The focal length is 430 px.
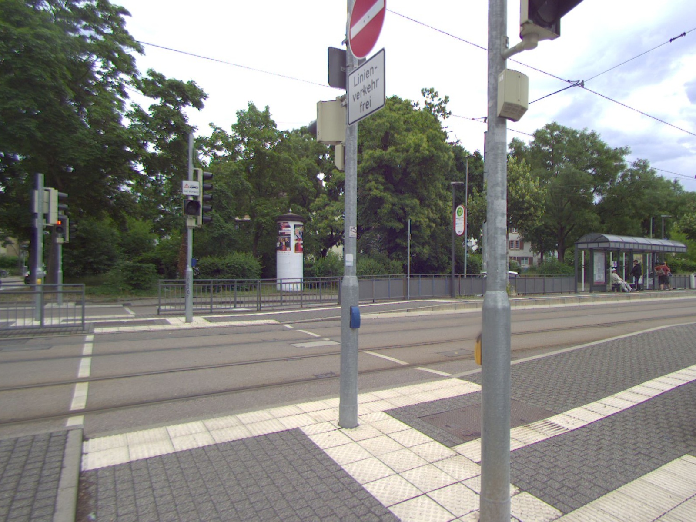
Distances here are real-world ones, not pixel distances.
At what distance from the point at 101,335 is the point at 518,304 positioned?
1291 centimetres

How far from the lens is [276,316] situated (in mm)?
11379

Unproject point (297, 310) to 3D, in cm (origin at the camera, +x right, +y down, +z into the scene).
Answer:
(-146, 138, 1259)

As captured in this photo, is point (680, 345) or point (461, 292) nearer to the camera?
point (680, 345)

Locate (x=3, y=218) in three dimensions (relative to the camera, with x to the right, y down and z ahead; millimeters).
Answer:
(-15420, -1846, 20207)

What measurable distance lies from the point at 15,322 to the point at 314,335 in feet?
22.5

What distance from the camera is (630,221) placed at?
37.0m

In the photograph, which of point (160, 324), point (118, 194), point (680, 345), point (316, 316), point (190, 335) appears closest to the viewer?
point (680, 345)

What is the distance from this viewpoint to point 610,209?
37.7 metres

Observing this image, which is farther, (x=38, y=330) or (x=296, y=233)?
(x=296, y=233)

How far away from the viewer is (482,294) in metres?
2.30

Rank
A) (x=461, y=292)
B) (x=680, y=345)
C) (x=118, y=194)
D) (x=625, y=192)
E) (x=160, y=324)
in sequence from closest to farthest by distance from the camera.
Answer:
(x=680, y=345) < (x=160, y=324) < (x=461, y=292) < (x=118, y=194) < (x=625, y=192)

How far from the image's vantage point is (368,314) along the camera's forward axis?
12.2 m

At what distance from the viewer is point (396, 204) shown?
2532 cm

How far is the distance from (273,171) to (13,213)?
1580cm

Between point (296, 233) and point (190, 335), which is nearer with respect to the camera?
point (190, 335)

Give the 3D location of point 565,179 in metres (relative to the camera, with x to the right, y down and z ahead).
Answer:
(17.63, -6.36, 33.79)

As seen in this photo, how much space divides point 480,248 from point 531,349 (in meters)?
5.65

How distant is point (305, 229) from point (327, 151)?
100 feet

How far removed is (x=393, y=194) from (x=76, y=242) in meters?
20.7

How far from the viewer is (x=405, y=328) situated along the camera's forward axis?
32.1 feet

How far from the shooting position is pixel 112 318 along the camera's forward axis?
35.4ft

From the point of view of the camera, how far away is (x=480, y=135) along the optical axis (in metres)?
2.37
